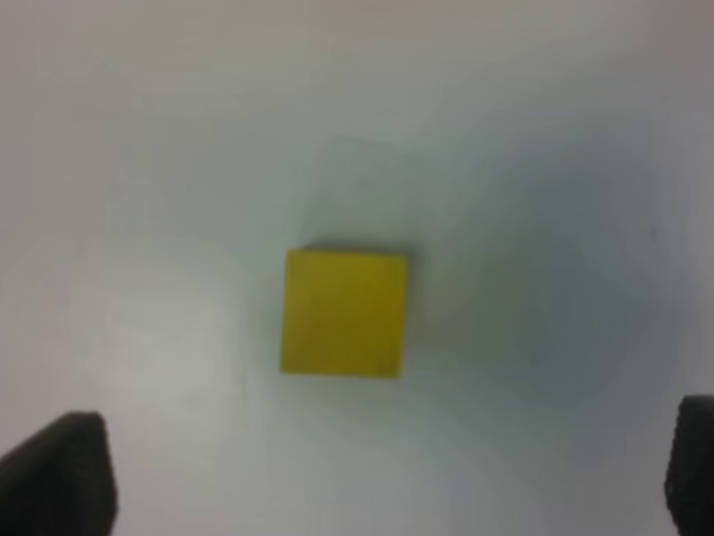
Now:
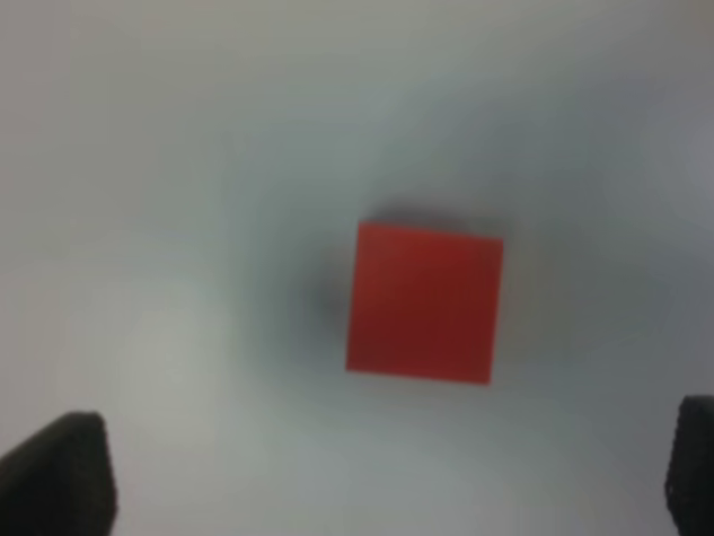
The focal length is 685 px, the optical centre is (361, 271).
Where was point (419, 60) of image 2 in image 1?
out of view
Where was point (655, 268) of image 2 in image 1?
out of view
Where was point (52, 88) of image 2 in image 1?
out of view
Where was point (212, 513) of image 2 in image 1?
[206, 101]
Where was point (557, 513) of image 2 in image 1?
[500, 87]
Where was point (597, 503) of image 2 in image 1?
[533, 77]
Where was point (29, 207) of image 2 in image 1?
out of view
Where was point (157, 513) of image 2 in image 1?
[158, 102]
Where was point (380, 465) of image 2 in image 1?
[347, 54]
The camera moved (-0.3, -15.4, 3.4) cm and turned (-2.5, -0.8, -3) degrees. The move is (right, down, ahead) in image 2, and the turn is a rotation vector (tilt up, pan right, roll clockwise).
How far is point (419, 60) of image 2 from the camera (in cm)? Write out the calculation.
Same point in image 1: out of view, so can't triangulate
Estimated depth ≈ 21.7 cm
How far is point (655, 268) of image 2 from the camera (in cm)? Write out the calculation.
Same point in image 1: out of view, so can't triangulate
Estimated depth ≈ 21.8 cm
